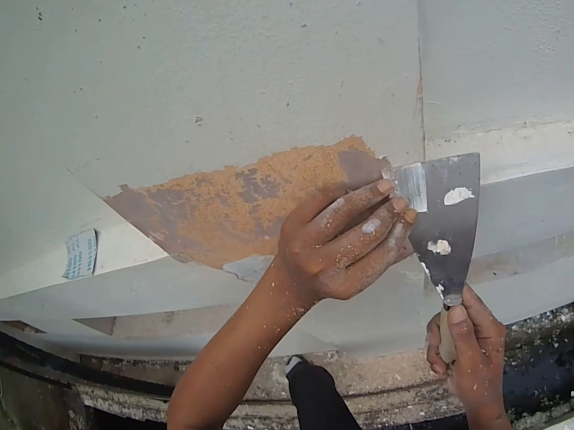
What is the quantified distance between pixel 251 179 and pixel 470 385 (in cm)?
24.1

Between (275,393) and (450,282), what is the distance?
115.1cm

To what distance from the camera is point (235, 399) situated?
295mm

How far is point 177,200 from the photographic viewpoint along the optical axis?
25.2 cm

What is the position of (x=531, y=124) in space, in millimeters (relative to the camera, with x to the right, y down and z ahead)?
(233, -93, 234)

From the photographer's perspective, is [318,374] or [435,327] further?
[318,374]

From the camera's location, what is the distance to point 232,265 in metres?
0.365

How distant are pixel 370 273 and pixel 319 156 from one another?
0.085 metres

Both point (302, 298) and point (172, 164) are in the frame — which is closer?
point (172, 164)

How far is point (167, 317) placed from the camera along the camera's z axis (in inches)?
36.24

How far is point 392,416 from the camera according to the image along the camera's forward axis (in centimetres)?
96.2

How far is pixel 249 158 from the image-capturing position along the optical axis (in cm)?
21.3

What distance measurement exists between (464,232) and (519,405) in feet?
5.754

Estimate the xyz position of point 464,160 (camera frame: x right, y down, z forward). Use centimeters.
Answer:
(12.4, -4.0, 19.8)

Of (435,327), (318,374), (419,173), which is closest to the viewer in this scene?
(419,173)

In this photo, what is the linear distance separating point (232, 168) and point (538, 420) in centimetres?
166.0

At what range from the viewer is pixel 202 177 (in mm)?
228

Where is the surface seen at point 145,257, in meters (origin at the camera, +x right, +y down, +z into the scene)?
(-0.172, 0.048, 0.349)

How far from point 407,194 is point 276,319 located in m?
0.152

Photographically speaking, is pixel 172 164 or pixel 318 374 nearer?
pixel 172 164

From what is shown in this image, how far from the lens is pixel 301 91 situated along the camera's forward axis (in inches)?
6.58

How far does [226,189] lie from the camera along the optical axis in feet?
0.789

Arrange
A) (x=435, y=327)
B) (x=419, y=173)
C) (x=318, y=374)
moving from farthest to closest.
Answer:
(x=318, y=374) → (x=435, y=327) → (x=419, y=173)
